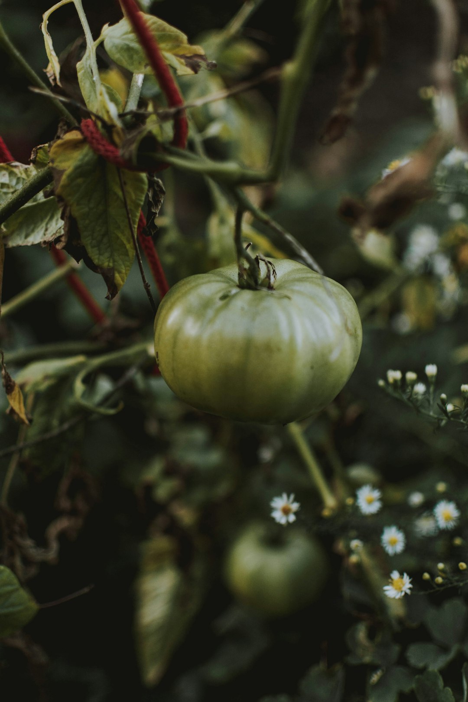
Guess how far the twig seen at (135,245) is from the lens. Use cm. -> ~30.8 cm
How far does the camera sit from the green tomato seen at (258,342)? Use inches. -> ~11.6 in
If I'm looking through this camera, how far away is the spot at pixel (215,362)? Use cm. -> ~29.4 cm
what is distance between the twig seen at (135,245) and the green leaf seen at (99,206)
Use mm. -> ~22 mm
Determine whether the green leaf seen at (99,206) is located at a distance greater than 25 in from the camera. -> No
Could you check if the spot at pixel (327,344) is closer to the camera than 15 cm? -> No
